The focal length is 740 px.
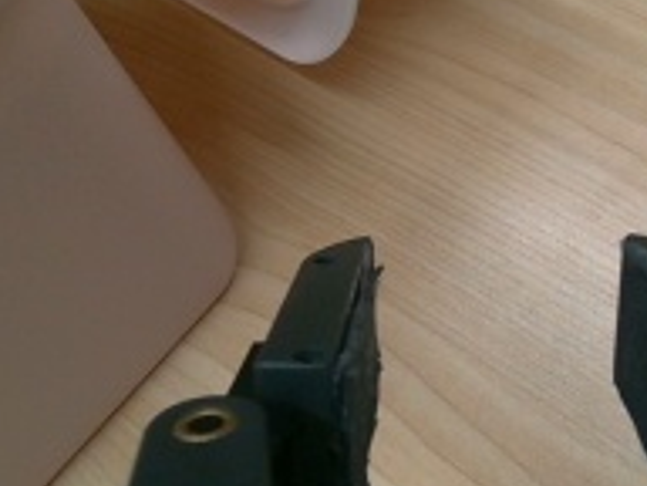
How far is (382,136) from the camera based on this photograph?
25.4cm

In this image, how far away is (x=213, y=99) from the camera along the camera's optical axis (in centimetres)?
28.1

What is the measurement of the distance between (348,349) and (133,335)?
149 millimetres

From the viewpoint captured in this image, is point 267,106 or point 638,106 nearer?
point 638,106

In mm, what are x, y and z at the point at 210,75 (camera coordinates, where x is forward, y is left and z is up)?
(286, 41, 63)

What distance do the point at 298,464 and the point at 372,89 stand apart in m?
0.206

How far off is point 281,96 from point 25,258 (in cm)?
12.6

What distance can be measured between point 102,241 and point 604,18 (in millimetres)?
185

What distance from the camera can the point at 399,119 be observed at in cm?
25.5

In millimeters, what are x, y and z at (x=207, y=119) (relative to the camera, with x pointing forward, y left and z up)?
(277, 41, 45)

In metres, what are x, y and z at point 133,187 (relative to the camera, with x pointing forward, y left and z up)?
(0.186, 0.045, 0.013)

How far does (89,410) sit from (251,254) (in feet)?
0.217

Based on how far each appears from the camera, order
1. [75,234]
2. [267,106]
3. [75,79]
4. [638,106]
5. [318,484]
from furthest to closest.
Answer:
1. [267,106]
2. [638,106]
3. [75,234]
4. [75,79]
5. [318,484]

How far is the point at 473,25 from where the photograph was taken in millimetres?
266

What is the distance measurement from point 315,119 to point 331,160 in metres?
0.019

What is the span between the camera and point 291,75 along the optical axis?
0.907 ft

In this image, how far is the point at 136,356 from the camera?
222 mm

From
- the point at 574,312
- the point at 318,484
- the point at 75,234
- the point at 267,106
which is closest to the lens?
the point at 318,484

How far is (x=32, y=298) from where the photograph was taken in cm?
18.1

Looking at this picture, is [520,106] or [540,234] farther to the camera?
[520,106]

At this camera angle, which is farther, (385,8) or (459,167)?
(385,8)

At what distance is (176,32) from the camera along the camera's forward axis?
0.991 feet

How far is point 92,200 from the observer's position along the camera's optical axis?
0.178m
